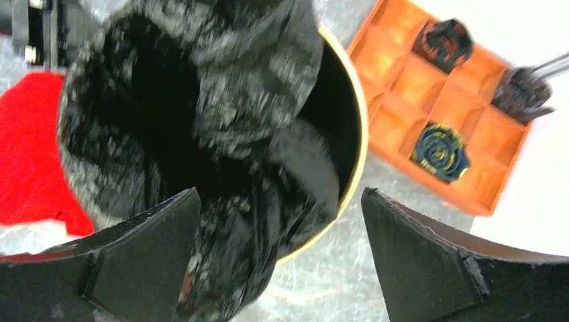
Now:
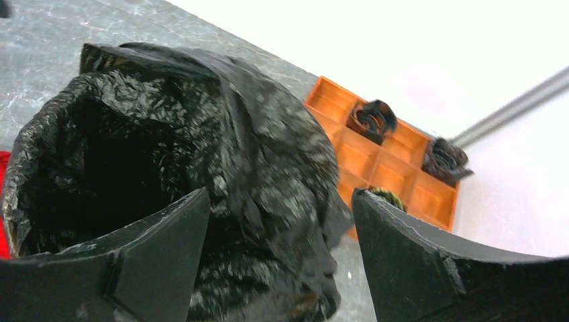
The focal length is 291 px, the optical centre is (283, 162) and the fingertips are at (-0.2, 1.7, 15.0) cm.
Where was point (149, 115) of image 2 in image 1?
[196, 39]
